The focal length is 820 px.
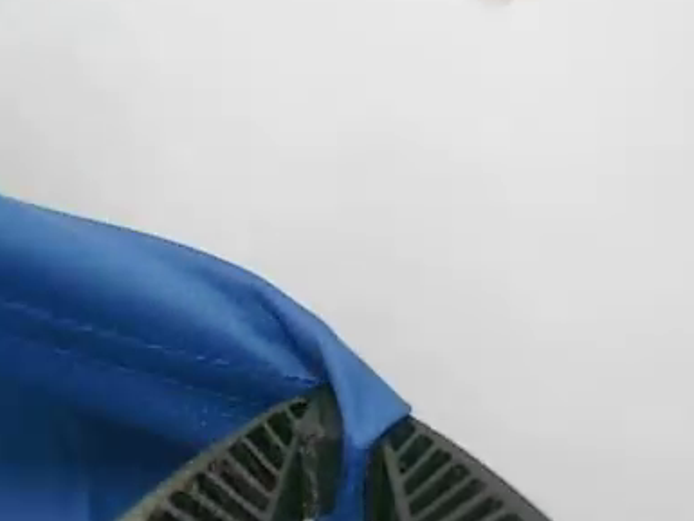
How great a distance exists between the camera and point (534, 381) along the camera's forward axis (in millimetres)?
431

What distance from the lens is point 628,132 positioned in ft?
1.425

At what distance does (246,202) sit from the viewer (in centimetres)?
44.6

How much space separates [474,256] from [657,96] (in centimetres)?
13.1

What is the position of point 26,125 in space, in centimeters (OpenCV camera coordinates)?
(-17.4, -7.4, 45.5)

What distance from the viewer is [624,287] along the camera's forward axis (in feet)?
1.411

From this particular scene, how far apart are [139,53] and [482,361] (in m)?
0.249

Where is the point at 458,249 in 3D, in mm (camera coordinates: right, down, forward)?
(60, -6, 437)

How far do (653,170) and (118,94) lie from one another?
11.53 inches

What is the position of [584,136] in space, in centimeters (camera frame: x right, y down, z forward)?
(12.9, -6.7, 43.6)

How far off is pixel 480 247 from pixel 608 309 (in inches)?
2.97

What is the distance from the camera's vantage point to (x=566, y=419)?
0.428 m

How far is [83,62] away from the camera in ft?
1.484

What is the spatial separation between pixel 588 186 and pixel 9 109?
316mm

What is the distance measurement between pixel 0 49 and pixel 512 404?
33.6 cm

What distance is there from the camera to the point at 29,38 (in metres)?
0.453

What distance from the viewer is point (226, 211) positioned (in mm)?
447

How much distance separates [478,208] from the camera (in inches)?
17.22
